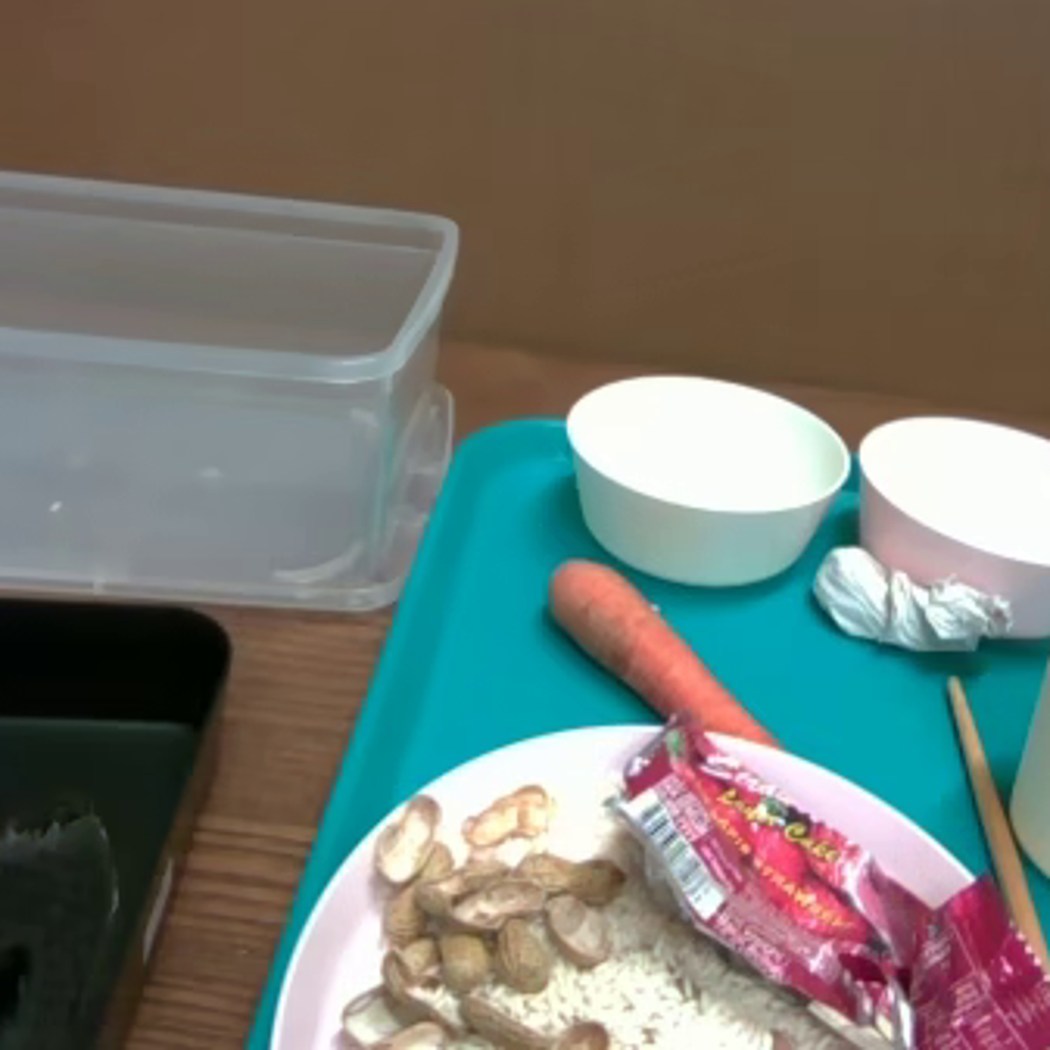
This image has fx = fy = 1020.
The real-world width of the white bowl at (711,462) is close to 4.4 inches.
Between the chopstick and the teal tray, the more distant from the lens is the teal tray.
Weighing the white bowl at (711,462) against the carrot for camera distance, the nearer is the carrot.
